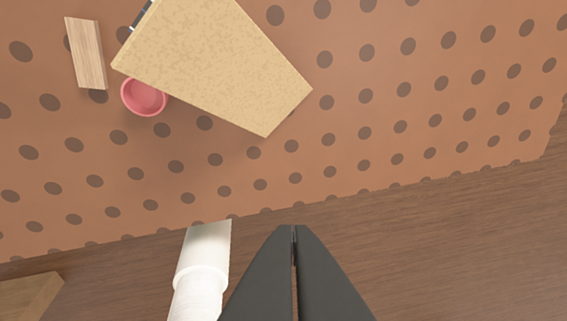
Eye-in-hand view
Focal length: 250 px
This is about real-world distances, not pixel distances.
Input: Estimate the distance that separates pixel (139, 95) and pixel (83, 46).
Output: 6.7 centimeters
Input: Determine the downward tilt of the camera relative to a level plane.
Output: 61 degrees
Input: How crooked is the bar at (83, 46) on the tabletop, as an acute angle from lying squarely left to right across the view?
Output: 82 degrees
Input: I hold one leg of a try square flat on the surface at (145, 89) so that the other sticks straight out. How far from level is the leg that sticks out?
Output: 90 degrees
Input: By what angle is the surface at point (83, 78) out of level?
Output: 0 degrees
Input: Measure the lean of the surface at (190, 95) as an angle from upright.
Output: 51 degrees
